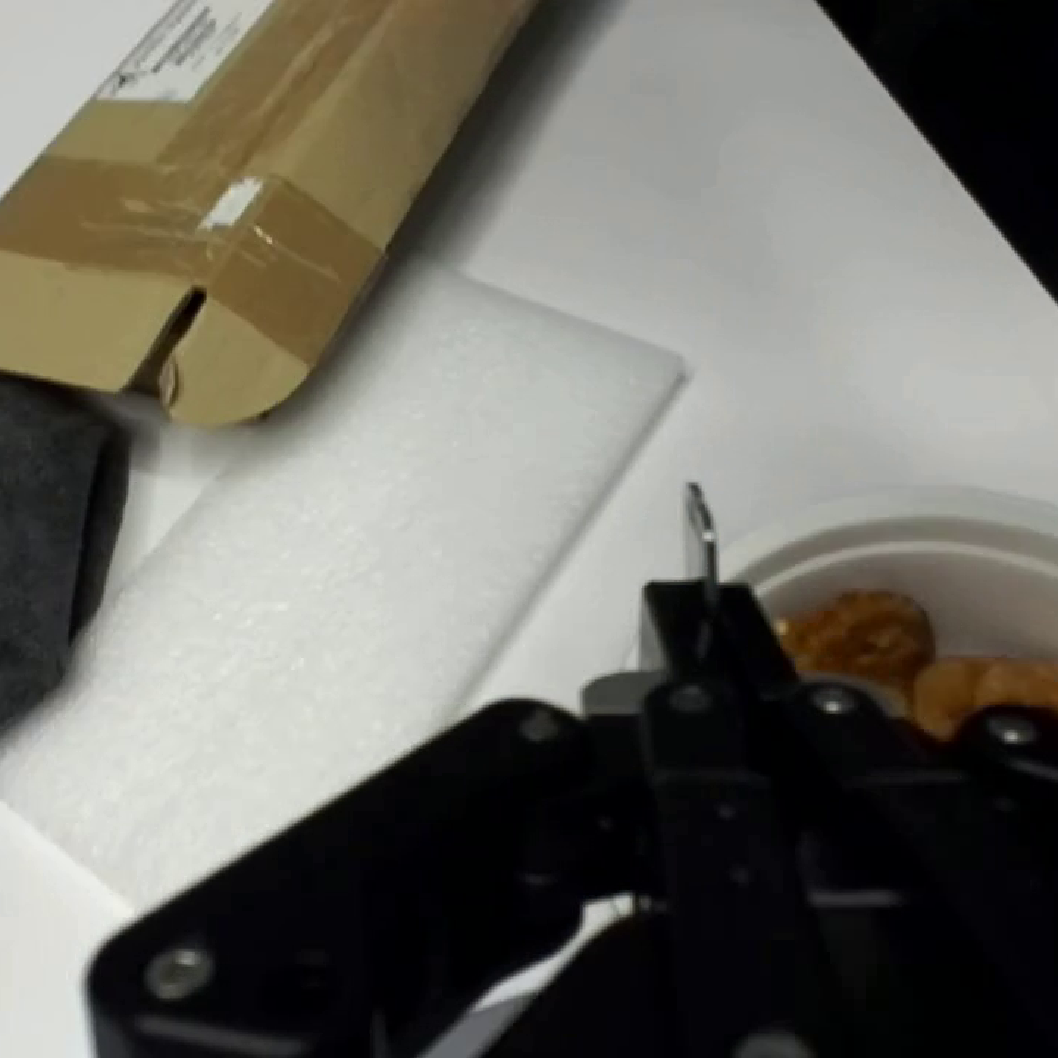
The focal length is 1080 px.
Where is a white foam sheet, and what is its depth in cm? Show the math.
Position in the image: (309, 619)
Edges: (97, 877), (569, 317)
Size in pixels = √((569 − 97)² + (877 − 317)²) = 732 px
Actual size ≈ 23.1 cm
Distance from the camera = focal length × actual size / size in pixels = 1080 × 23.1 / 732 = 34.1 cm
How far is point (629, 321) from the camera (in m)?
0.38
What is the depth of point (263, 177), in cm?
35.5
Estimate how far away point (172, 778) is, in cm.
30.7
